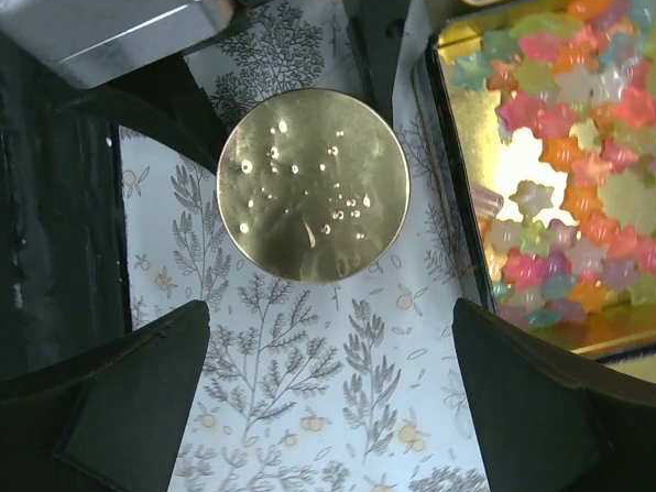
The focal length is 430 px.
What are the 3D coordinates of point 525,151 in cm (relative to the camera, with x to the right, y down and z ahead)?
(11.0, -5.3, 24.0)

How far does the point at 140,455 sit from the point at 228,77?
0.666 feet

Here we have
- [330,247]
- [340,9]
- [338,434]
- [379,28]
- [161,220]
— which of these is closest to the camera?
[379,28]

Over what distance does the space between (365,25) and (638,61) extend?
15.8 centimetres

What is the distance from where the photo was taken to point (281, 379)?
272 mm

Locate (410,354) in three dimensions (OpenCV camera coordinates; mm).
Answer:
(51, 68, 266)

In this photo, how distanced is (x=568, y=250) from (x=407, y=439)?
0.504 ft

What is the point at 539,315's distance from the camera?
0.246 m

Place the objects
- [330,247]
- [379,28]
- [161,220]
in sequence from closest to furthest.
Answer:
[379,28] < [330,247] < [161,220]

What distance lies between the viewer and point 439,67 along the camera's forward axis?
186 millimetres

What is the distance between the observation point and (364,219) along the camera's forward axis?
0.183 meters

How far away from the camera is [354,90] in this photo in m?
0.242

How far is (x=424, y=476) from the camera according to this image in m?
0.281

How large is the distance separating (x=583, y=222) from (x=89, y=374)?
9.87 inches

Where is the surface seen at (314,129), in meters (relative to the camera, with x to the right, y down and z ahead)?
(-0.006, -0.048, 0.178)

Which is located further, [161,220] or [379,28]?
[161,220]

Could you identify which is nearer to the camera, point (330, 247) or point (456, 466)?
point (330, 247)

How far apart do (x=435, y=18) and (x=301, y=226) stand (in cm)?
14.1

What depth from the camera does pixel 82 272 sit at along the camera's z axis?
0.267 metres

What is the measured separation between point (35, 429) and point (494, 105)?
0.242 metres

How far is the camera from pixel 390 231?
7.22 inches

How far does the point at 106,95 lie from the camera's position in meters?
0.144
